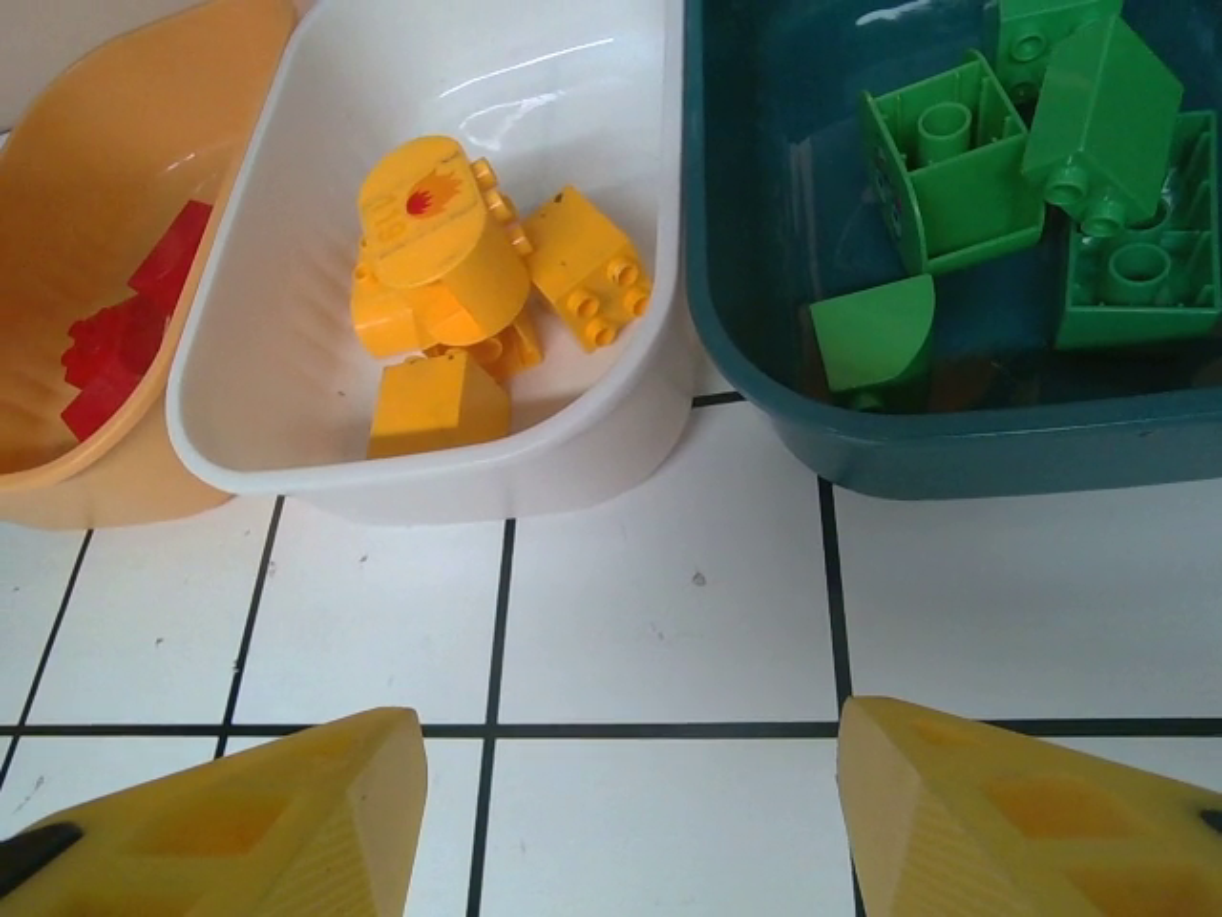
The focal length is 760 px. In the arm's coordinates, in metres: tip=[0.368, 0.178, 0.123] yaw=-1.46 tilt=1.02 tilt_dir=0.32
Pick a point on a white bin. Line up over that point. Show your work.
White bin: at (575, 115)
Going straight down, the gripper lands at: (778, 818)
Gap right in the picture: about -0.048 m
Gap up in the picture: about 0.271 m
Picture right, in the arm's axes = (cos(yaw), sin(yaw)) = (cos(-1.46), sin(-1.46)) = (0.111, -0.994)
Picture up, in the arm's axes = (-sin(yaw), cos(yaw)) = (0.994, 0.111)
Move = gap right * picture right + gap up * picture up = -0.048 * (0.111, -0.994) + 0.271 * (0.994, 0.111) = (0.264, 0.078) m
Target = tip + move = (0.368, 0.178) + (0.264, 0.078) = (0.632, 0.256) m
Length of the move = sqrt(0.264^2 + 0.078^2) = 0.275 m
Lined up to begin with (within 0.02 m)? 0.275 >= 0.02, so no
